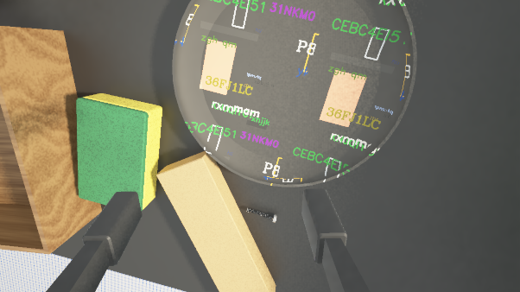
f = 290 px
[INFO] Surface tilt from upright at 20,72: 0 deg
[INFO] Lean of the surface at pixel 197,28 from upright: 60 deg
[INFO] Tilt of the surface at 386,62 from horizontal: 23 deg
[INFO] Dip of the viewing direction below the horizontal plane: 70 deg
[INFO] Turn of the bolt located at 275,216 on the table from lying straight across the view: 15 deg
